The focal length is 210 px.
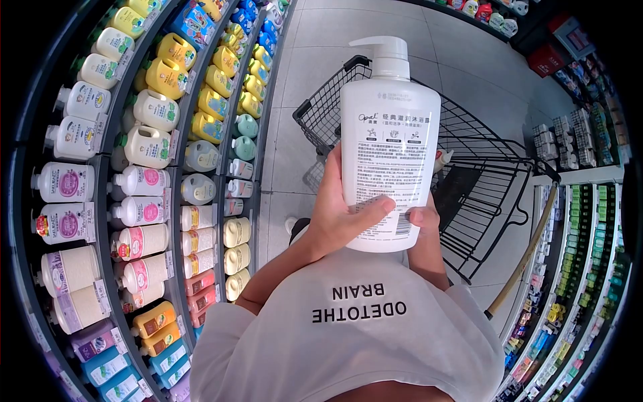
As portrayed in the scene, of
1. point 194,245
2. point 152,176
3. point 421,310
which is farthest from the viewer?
point 194,245

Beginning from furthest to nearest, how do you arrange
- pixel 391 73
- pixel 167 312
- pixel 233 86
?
pixel 233 86
pixel 167 312
pixel 391 73

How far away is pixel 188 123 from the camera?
589 mm

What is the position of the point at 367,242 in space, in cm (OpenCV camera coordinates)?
(5.0, 3.9, 23.4)

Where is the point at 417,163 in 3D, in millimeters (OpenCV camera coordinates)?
(89, -43, 179)

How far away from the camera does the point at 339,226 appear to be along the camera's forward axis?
0.205m

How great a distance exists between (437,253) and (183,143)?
810mm

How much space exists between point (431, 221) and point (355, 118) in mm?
141

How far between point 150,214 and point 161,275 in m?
0.223

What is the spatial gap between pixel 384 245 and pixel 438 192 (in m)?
0.604

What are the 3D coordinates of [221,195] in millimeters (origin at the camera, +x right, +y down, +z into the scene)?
(-498, -66, 910)

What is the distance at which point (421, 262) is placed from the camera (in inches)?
11.57

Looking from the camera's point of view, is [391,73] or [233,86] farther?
[233,86]

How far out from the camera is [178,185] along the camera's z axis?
0.592 metres

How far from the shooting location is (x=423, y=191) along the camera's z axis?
19.8 cm

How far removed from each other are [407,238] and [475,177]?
566 mm

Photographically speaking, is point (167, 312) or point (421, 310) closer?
point (421, 310)

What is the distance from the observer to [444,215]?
604 mm

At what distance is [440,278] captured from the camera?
305 mm

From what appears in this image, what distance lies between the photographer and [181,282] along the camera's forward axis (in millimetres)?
612

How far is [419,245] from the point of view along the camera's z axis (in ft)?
0.944

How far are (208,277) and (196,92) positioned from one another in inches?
33.33

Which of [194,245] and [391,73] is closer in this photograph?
[391,73]
